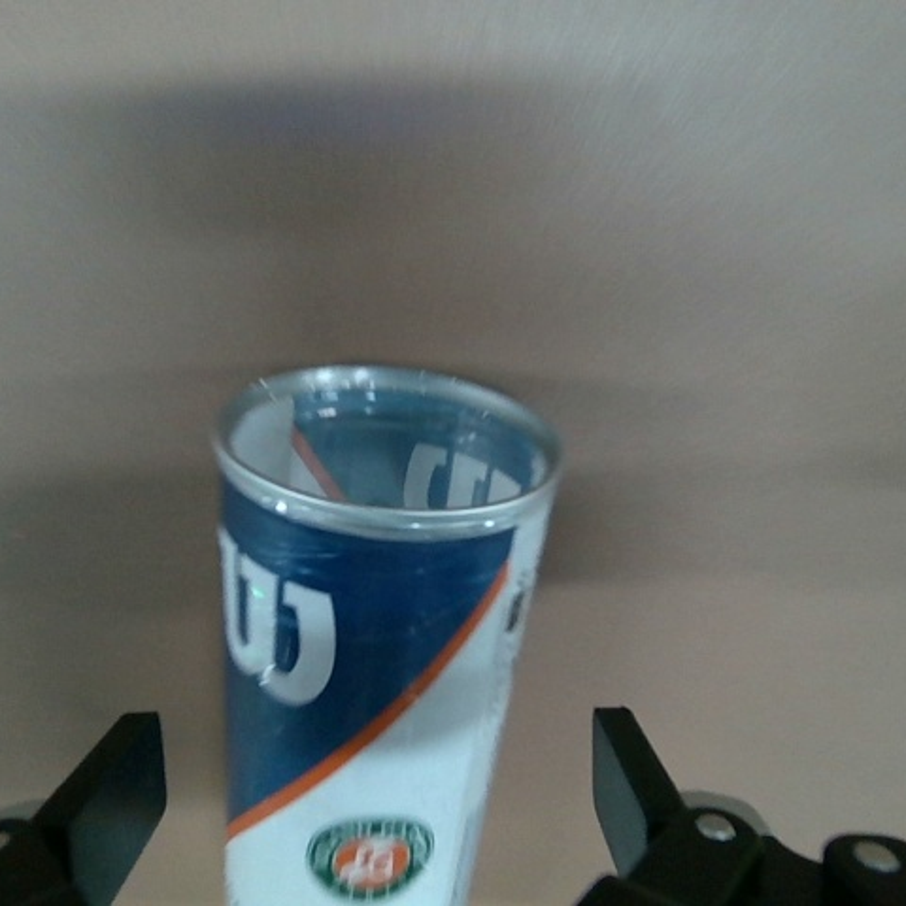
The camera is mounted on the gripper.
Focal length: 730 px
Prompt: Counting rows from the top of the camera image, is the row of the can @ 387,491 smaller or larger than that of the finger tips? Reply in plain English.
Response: The row number is smaller for the can @ 387,491.

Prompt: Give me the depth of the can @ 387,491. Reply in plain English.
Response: 20.2 centimeters.

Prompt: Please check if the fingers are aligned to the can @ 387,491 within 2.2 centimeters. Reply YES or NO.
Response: NO.

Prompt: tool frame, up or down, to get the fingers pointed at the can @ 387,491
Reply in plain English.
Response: The gripper should go up.

